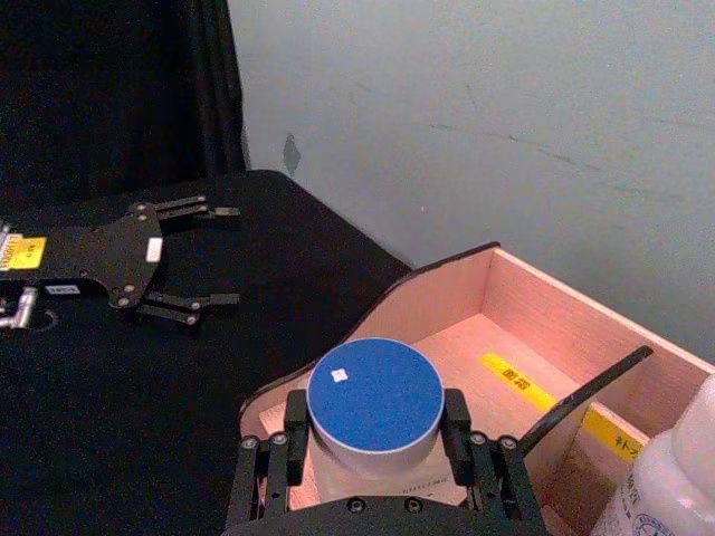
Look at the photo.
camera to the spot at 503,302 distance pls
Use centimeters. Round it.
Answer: Estimated at 30 centimeters.
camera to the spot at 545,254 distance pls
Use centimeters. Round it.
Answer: Estimated at 37 centimeters.
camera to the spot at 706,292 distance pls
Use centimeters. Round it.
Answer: Estimated at 27 centimeters.
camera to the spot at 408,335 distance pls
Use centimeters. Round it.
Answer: Estimated at 29 centimeters.
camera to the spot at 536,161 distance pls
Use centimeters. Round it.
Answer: Estimated at 35 centimeters.
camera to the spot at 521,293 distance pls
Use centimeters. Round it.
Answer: Estimated at 28 centimeters.
